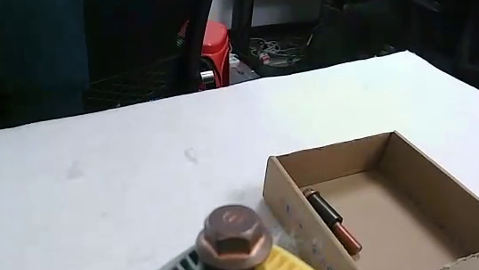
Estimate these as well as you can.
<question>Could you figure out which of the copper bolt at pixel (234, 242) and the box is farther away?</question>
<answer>the box</answer>
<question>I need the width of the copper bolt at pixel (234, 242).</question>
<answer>The copper bolt at pixel (234, 242): about 1.9 cm.</answer>
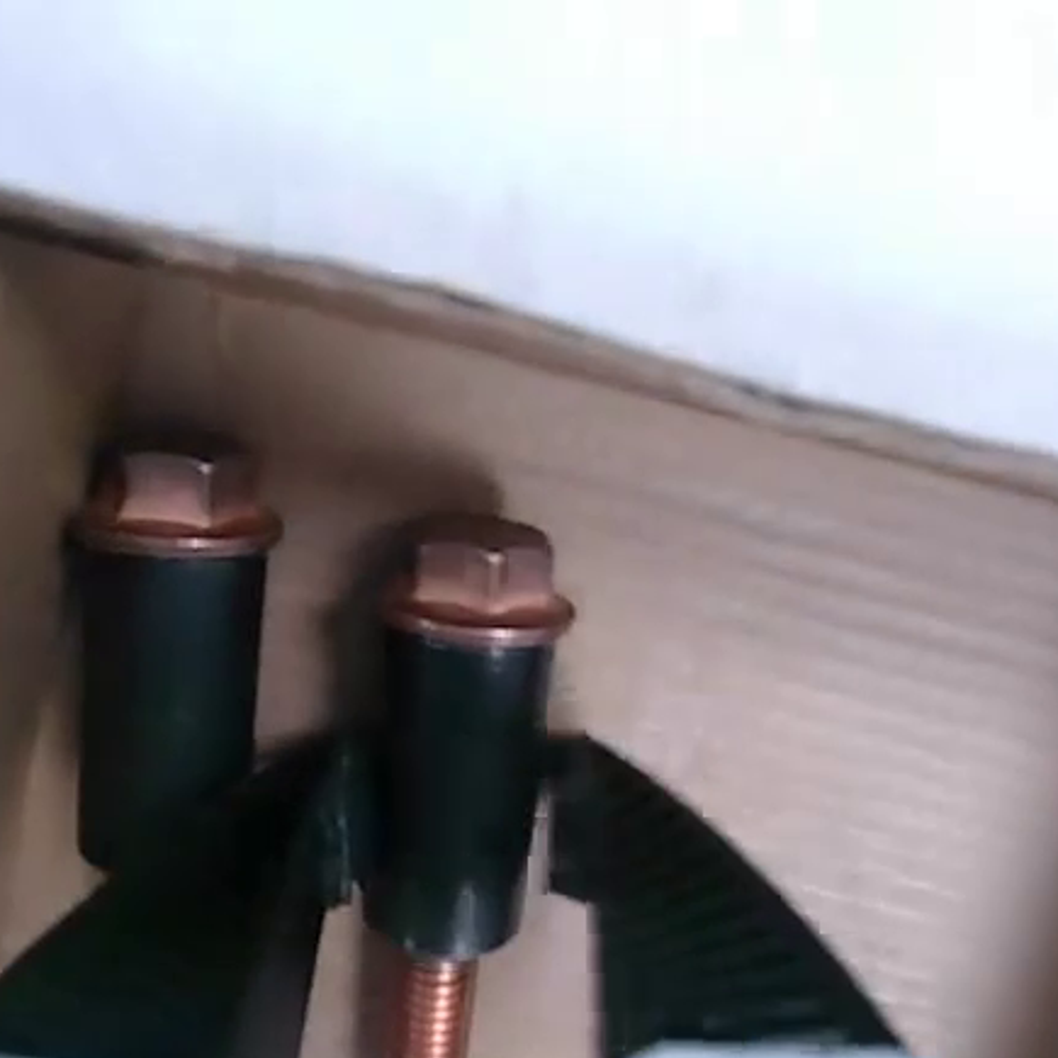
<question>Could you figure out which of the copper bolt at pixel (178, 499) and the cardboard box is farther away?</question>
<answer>the cardboard box</answer>
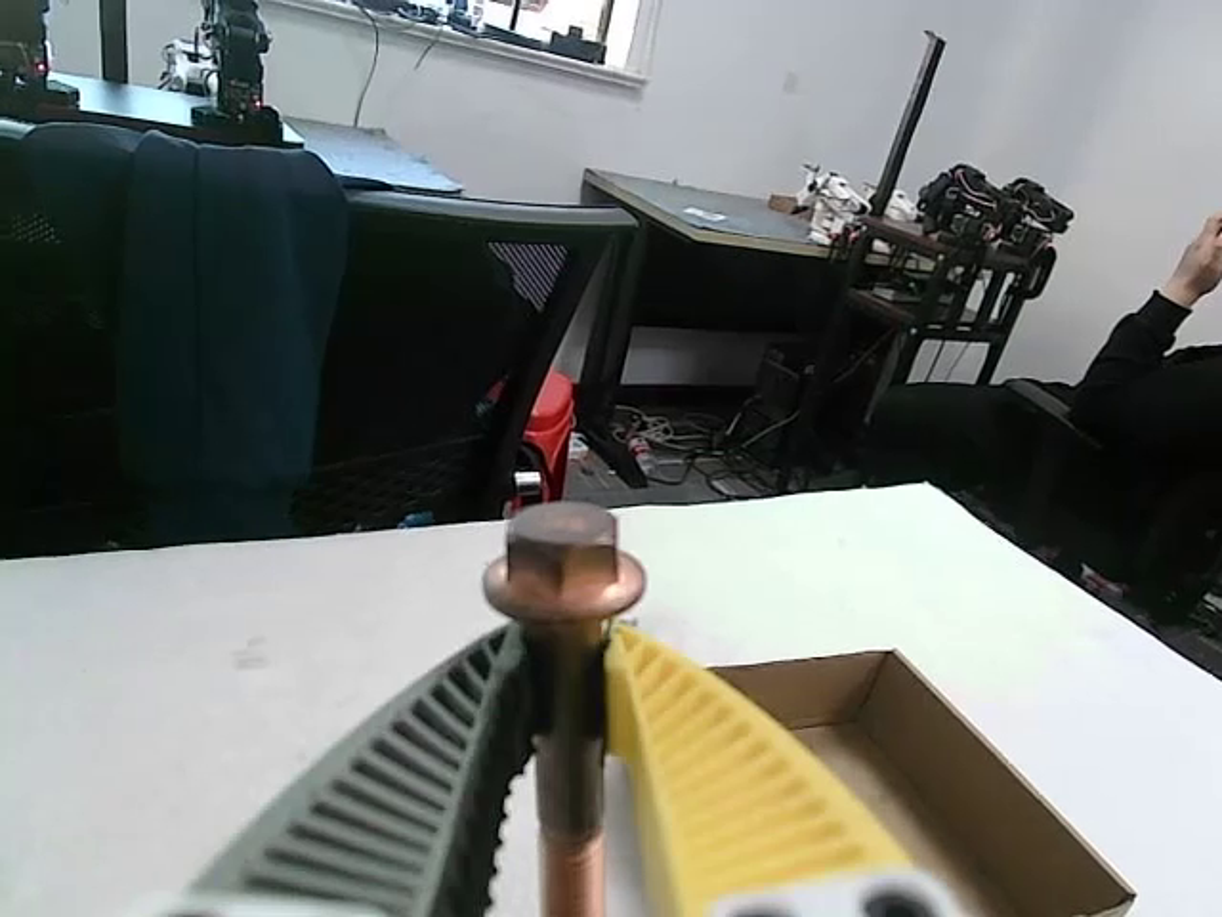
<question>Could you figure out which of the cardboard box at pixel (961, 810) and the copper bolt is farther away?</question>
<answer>the cardboard box</answer>
